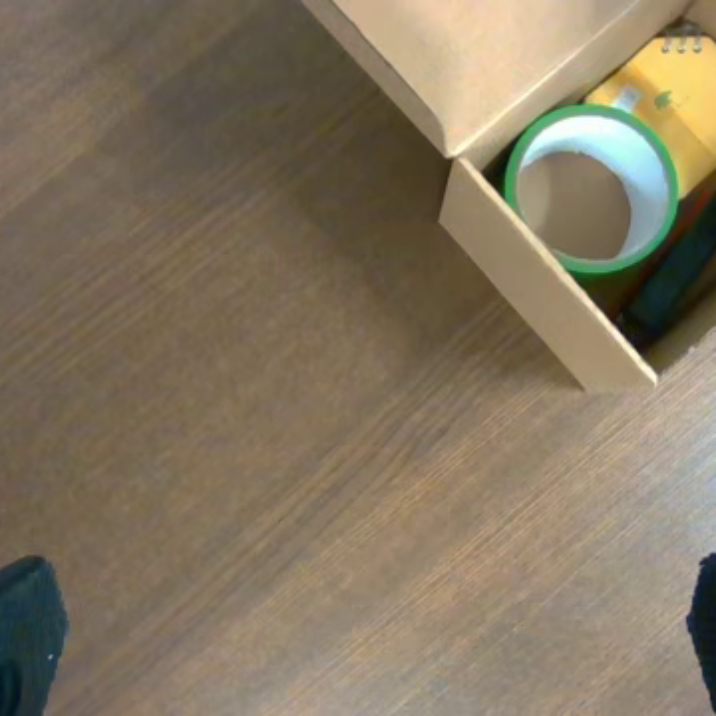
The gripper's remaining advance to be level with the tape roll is 11.8in.
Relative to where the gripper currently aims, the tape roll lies 4.4in to the right and 1.2in up.
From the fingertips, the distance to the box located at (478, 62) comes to 10.1in.
